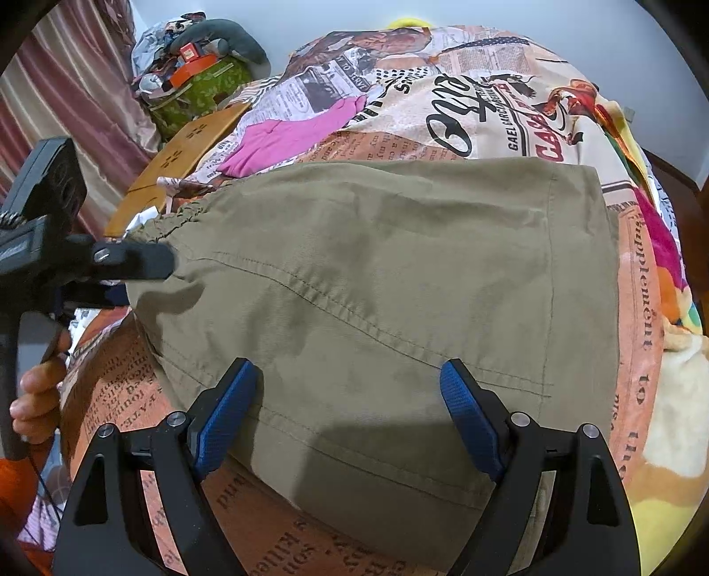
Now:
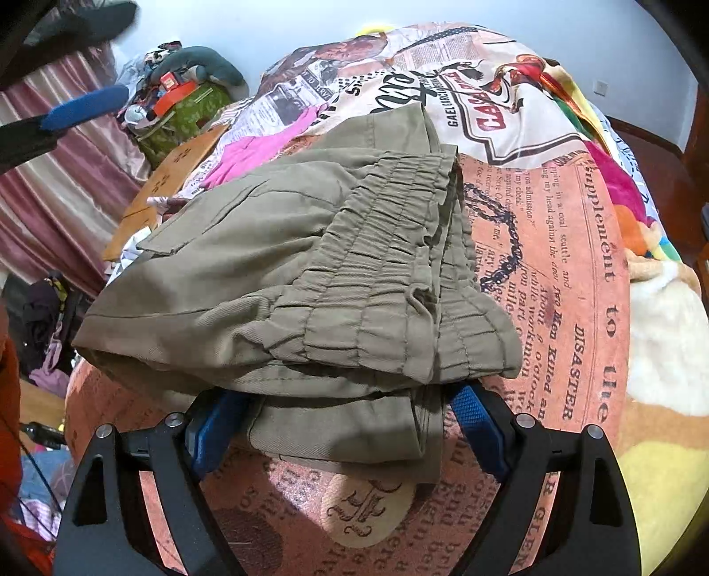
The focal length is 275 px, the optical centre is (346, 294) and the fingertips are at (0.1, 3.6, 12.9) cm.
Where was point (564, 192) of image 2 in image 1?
[615, 246]
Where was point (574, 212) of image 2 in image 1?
[623, 270]
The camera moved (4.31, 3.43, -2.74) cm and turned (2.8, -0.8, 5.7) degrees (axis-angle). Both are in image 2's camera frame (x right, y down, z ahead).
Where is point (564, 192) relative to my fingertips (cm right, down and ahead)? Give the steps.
Match in image 1: (615, 246)
Lens distortion: too large to triangulate
Depth by eye ≈ 19.0 cm
Right of the camera ≈ 21.3 cm
Down from the camera ≈ -9.9 cm
From the fingertips = (right, down, depth) - fingertips = (21.3, -9.9, 19.0) - (0.1, 3.6, 12.9) = (21.2, -13.5, 6.1) cm
Would closing now pinch that exact spot? no
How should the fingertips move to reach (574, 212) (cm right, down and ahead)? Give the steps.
Match in image 1: (623, 270)
Lens distortion: too large to triangulate
Depth by eye ≈ 17.5 cm
Right of the camera ≈ 20.7 cm
Down from the camera ≈ -7.4 cm
From the fingertips = (right, down, depth) - fingertips = (20.7, -7.4, 17.5) - (0.1, 3.6, 12.9) = (20.6, -11.0, 4.6) cm
Would closing now pinch that exact spot? no
